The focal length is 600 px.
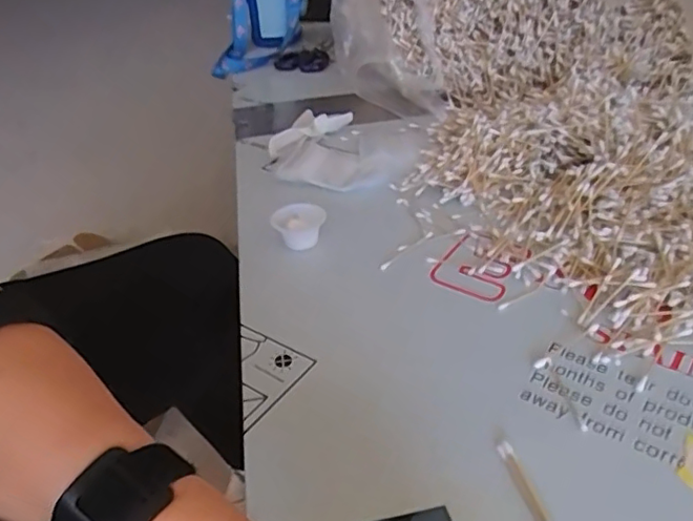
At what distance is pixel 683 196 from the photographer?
1.880 feet

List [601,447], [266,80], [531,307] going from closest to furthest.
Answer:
1. [601,447]
2. [531,307]
3. [266,80]

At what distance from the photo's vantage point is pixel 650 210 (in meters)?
0.586

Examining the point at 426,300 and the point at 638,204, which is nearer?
the point at 426,300

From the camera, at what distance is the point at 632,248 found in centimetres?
54.1

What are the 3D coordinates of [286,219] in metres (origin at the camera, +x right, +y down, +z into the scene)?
(-0.060, -0.041, 0.604)

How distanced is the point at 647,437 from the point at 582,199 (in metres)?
0.265

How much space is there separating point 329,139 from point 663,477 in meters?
0.546

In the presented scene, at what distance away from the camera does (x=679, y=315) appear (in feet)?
1.575

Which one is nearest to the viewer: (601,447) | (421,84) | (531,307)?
(601,447)

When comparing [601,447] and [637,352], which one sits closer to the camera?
[601,447]

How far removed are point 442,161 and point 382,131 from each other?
157mm

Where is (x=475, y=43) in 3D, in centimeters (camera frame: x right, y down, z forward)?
(17.1, -28.9, 80.6)

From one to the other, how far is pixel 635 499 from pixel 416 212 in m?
0.348

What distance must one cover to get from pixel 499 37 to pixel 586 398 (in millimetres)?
550

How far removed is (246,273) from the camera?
581mm

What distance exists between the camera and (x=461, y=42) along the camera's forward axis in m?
0.793

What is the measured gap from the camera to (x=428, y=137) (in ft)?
2.540

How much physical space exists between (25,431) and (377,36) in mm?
645

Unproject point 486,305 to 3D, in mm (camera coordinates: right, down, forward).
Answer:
(120, 38, 518)

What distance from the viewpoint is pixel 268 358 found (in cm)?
48.6

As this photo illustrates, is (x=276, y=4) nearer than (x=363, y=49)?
No

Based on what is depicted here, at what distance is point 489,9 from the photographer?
2.633 feet
